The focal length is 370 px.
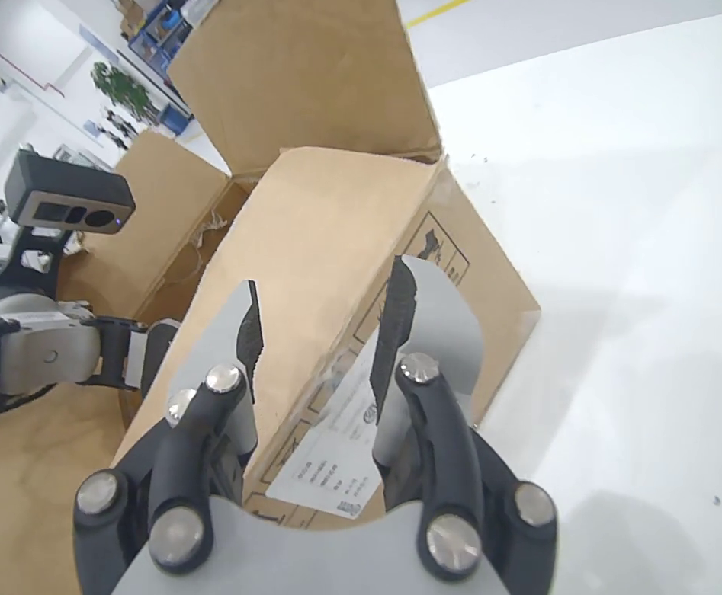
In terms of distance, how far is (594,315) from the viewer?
25.6 centimetres

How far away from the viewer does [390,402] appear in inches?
3.40

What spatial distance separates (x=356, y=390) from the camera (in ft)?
0.605

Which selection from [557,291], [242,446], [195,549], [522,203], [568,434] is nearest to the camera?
[195,549]

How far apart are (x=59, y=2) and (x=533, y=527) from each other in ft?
22.209

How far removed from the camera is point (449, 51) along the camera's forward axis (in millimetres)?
1836

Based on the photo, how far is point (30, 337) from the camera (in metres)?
0.188

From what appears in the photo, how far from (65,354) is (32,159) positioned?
0.117m

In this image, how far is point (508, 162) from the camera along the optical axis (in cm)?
37.0

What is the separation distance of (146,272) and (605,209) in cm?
43.3

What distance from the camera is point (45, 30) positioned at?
4755 millimetres

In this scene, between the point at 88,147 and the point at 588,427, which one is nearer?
the point at 588,427

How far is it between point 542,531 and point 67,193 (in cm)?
25.8

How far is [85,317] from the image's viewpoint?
22.7 centimetres

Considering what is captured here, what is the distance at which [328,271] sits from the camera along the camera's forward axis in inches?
7.31

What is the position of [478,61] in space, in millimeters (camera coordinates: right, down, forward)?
(521, -1056, 1628)

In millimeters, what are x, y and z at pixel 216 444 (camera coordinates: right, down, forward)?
(-30, 31, 73)

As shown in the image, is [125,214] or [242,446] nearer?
[242,446]

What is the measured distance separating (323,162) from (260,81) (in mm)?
82

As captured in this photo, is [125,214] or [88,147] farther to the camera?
[88,147]

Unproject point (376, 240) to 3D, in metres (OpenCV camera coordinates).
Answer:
(0.006, -0.027, 0.178)

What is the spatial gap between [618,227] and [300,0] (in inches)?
10.16

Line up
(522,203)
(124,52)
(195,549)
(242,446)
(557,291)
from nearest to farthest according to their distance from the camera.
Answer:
(195,549) → (242,446) → (557,291) → (522,203) → (124,52)
